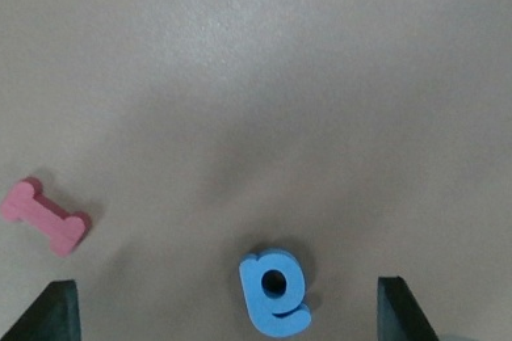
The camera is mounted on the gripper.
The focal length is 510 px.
What width must the gripper clear to close on the small blue foam letter @ (273, 276)? (Unit: mm) A rough figure will do. Digits only.
23

What does the small blue foam letter @ (273, 276) measure lengthwise? (Unit: mm) A rough figure will do. Digits only.
35

